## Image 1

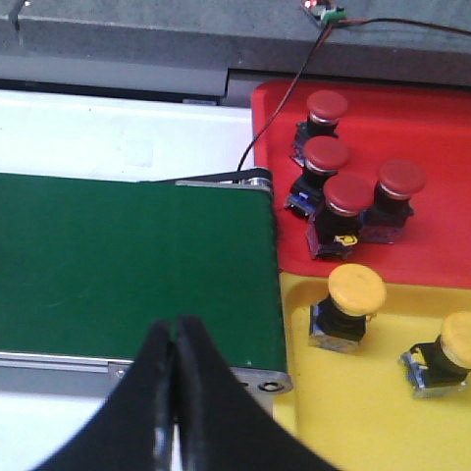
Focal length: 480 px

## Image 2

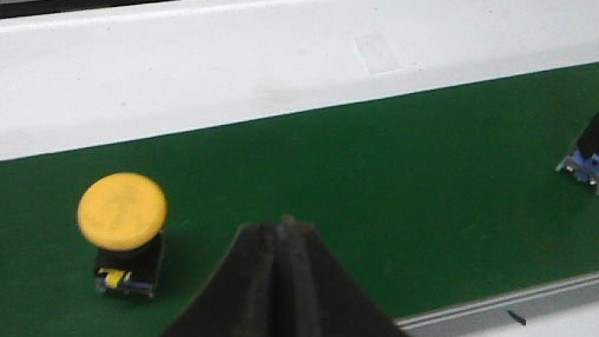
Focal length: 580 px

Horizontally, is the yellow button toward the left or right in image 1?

right

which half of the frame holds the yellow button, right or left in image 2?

left

